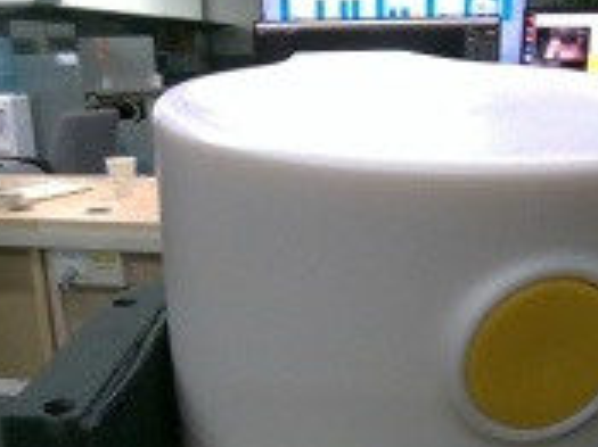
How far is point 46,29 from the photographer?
17.604 feet

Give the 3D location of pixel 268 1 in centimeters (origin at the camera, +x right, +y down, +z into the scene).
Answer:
(-18.1, -136.7, 473.2)

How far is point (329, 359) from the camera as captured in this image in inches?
2.42

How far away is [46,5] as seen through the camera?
5.275 m

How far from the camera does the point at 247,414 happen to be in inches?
2.67

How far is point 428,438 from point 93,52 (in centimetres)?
561.4

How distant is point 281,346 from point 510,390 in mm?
20

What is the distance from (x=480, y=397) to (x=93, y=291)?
60.88 inches

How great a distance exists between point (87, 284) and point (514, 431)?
1549 mm

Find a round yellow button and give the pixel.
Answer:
[545,353]

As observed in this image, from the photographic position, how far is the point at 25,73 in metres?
5.120

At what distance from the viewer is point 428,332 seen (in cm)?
5.8

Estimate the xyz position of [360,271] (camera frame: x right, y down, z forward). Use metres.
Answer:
(0.005, 0.004, 0.058)

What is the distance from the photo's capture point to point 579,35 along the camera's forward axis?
1804 millimetres

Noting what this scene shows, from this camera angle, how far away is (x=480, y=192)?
55 mm
